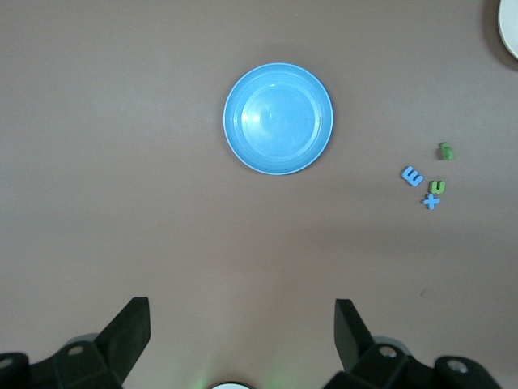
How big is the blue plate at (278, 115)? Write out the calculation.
Real span ~ 19.8 cm
Edges: (278, 63), (278, 174)
Span in the image = 174 - 63 = 111 px
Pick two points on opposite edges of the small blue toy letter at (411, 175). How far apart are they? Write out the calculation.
Real span ~ 4.1 cm
Edges: (404, 169), (420, 183)
Span in the image = sqrt((420 - 404)**2 + (183 - 169)**2) = 21 px
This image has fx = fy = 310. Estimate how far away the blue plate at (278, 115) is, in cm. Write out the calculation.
Distance = focal length * real span / span in the image = 310 * 19.8 / 111 = 55.3 cm
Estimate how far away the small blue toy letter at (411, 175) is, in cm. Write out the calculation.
Distance = focal length * real span / span in the image = 310 * 4.1 / 21 = 60.5 cm
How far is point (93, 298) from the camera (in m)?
0.676
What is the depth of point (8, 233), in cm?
65.8
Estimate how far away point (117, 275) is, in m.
0.664
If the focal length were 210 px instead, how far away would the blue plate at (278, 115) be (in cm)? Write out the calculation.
Distance = focal length * real span / span in the image = 210 * 19.8 / 111 = 37.5 cm
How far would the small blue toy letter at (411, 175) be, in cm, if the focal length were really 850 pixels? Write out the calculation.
Distance = focal length * real span / span in the image = 850 * 4.1 / 21 = 166.0 cm
